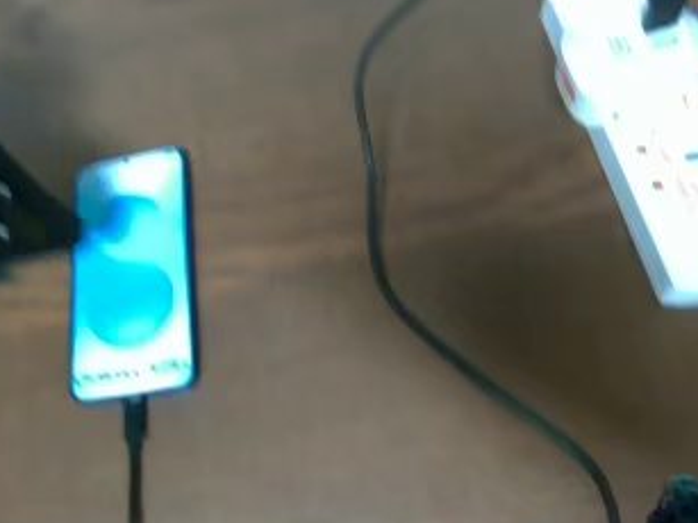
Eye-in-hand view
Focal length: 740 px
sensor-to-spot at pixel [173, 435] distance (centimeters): 39.2
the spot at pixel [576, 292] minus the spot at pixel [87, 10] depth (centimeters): -13.3
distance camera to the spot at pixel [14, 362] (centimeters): 42.1
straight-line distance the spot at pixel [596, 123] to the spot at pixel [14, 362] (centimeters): 35.8
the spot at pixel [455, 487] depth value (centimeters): 36.6
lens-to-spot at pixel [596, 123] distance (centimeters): 41.9
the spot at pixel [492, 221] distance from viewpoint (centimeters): 42.5
